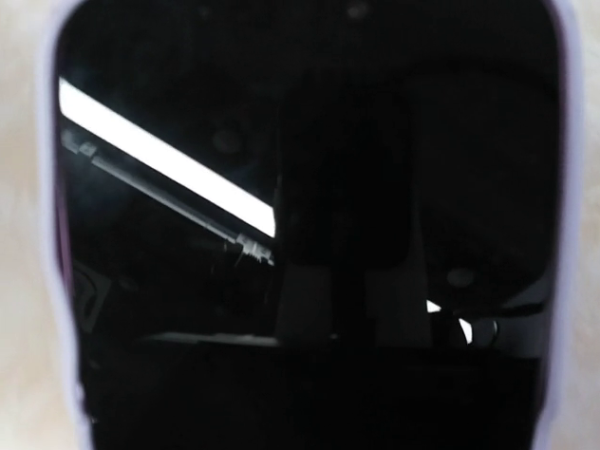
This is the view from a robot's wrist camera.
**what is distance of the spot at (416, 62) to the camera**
approx. 0.239 m

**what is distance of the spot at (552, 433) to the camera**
approx. 0.184 m

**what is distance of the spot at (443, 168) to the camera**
approx. 0.230 m

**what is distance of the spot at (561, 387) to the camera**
approx. 0.192 m

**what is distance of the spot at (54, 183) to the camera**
approx. 0.218 m

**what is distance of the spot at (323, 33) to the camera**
approx. 0.237 m

